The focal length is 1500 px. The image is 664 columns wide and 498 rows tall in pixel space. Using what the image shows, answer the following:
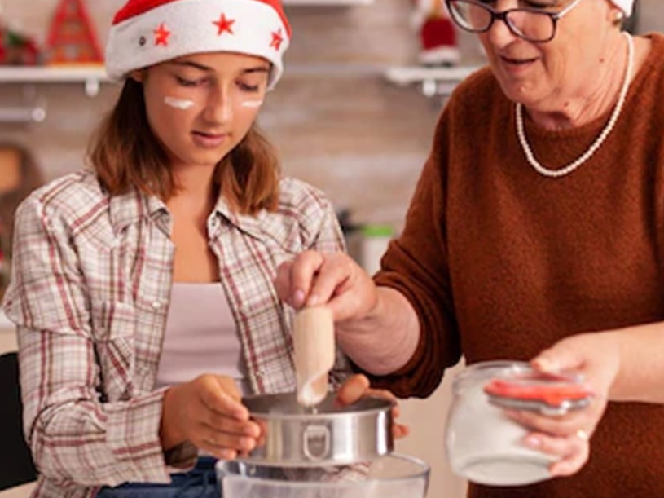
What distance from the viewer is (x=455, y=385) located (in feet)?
4.36

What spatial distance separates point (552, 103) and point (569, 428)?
1.67ft

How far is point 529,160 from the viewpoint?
175cm

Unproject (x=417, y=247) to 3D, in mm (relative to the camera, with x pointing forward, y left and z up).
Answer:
(1852, -105, 2)

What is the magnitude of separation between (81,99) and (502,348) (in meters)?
2.70

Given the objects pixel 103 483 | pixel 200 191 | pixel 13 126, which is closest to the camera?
pixel 103 483

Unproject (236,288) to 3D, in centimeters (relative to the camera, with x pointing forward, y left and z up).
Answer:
(186, 12, -5)

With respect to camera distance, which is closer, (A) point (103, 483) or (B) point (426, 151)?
(A) point (103, 483)

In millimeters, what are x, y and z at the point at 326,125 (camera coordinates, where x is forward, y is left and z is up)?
(4305, 16, 354)

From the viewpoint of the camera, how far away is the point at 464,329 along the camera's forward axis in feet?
5.88

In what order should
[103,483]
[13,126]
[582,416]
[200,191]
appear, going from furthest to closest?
[13,126] > [200,191] > [103,483] > [582,416]

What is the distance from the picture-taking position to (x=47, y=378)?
5.55 feet

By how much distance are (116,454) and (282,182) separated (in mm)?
541

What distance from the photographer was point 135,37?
1898 mm

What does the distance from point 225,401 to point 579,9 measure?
559mm

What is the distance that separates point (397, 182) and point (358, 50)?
0.40 m

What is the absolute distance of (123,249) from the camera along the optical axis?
1832mm

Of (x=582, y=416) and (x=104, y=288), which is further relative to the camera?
(x=104, y=288)

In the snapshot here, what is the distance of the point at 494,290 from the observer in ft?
5.70

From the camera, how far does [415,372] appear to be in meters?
1.81

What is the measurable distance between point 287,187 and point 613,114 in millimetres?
492

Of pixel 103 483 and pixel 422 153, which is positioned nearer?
pixel 103 483

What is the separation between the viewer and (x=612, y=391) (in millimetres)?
1410
